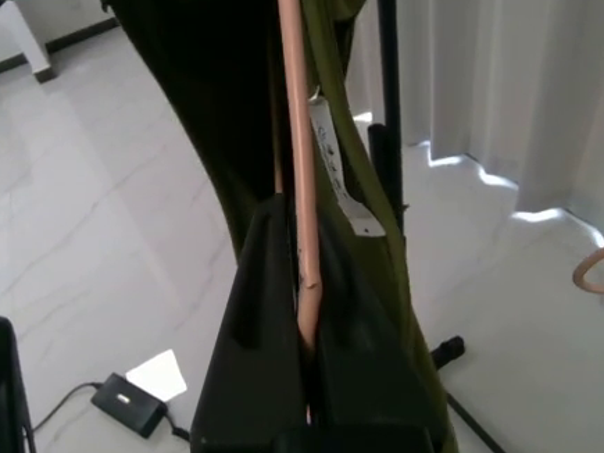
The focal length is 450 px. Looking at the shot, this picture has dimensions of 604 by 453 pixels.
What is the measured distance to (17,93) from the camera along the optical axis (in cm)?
322.9

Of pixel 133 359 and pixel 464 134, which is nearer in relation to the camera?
pixel 133 359

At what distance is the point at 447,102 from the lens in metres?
1.580

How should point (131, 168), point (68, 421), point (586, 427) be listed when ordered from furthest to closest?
point (131, 168), point (68, 421), point (586, 427)

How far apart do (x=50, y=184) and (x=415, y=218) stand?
176.2cm

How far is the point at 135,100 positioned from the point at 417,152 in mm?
1815

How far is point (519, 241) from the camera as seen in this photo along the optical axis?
1.408 m

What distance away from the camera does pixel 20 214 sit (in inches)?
78.34

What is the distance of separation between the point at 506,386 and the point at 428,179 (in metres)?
0.781

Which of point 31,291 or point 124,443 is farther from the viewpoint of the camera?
point 31,291

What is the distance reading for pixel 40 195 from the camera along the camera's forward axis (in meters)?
2.085

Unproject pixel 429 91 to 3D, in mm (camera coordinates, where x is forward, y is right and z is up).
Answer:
(1596, 435, 466)

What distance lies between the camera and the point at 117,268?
160.9 cm

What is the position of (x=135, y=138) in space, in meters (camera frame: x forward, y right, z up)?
(2.345, -0.901, 0.478)

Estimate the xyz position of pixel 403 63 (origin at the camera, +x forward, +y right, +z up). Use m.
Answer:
(1.633, 0.355, 0.579)

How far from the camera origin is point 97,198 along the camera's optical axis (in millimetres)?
1979

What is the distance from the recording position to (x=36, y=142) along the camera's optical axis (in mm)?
2534

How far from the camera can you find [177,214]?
1.794m

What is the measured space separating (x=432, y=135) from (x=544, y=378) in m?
0.891

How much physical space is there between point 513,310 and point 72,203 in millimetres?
1803

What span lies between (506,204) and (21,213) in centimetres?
203.9

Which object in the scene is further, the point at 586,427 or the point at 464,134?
the point at 464,134

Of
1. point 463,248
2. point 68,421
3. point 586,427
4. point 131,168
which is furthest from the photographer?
point 131,168
